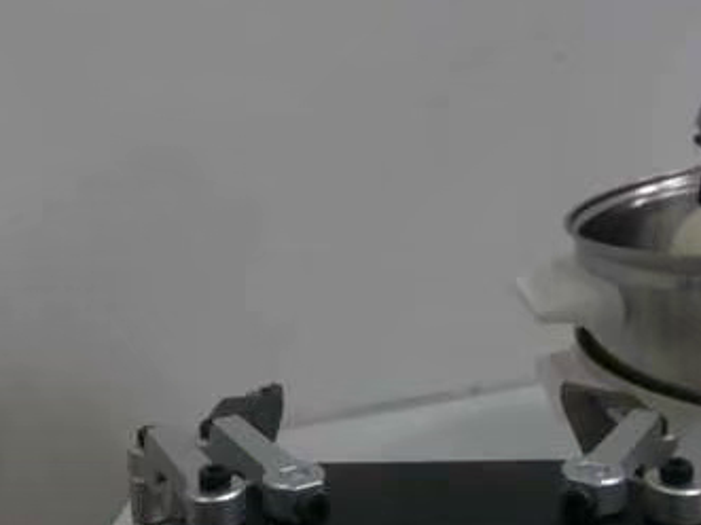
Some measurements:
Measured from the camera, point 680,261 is 30.8 cm away.
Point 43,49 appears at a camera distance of 65.0 cm.
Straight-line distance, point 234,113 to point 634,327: 44.1 cm.
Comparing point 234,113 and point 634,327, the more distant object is point 234,113.
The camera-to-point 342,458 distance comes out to 65.4 cm.
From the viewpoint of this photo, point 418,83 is 65.4 cm away.
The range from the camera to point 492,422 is 66.3 cm.
